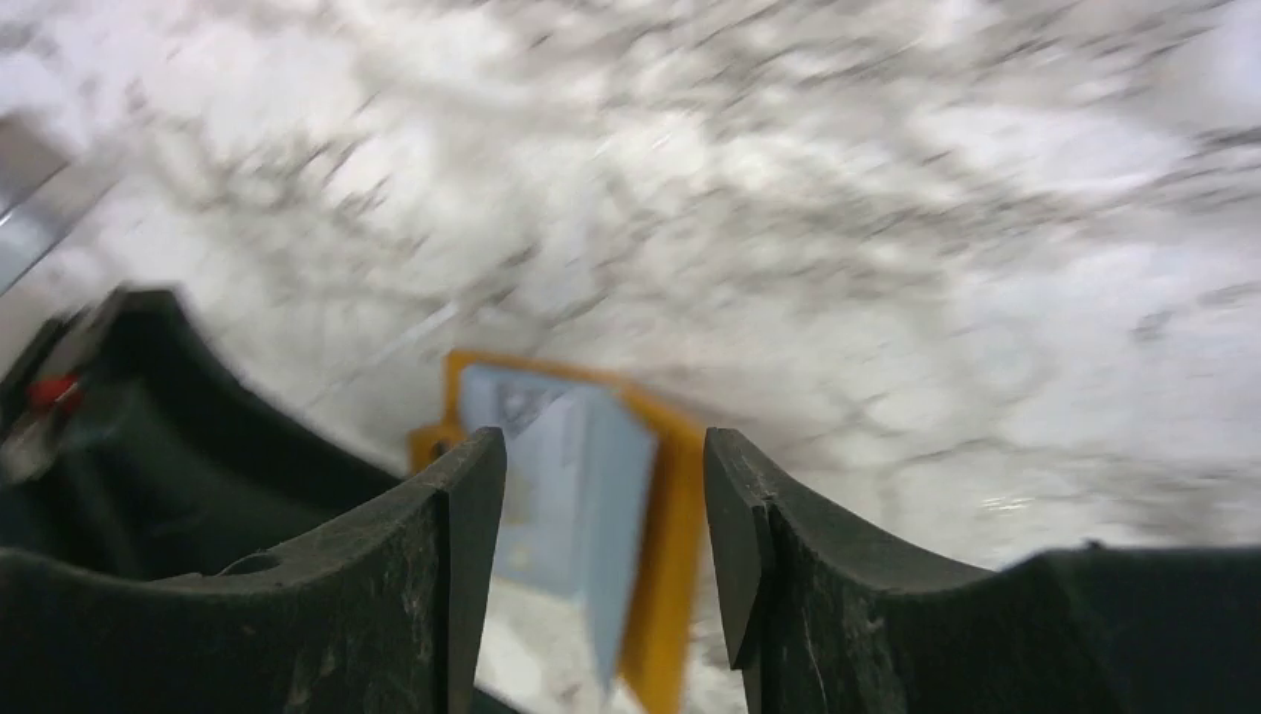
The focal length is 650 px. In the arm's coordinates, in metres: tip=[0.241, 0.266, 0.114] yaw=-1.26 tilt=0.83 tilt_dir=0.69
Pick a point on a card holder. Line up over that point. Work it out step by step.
Card holder: pixel (656, 506)
Spot straight below the gripper: (715, 379)
Error right in the image ≈ -0.020 m
Error up in the image ≈ -0.048 m
Image right, in the arm's axes = (cos(yaw), sin(yaw)) = (cos(-1.26), sin(-1.26)) = (0.306, -0.952)
Image up, in the arm's axes = (-sin(yaw), cos(yaw)) = (0.952, 0.306)
Move = error right × image right + error up × image up = -0.020 × (0.306, -0.952) + (-0.048) × (0.952, 0.306) = (-0.052, 0.004) m
Target = tip + move = (0.241, 0.266) + (-0.052, 0.004) = (0.189, 0.270) m
Length of the move = √((-0.052)² + 0.004²) = 0.052 m
Lined up to begin with (within 0.02 m)? 0.052 ≥ 0.02, so no
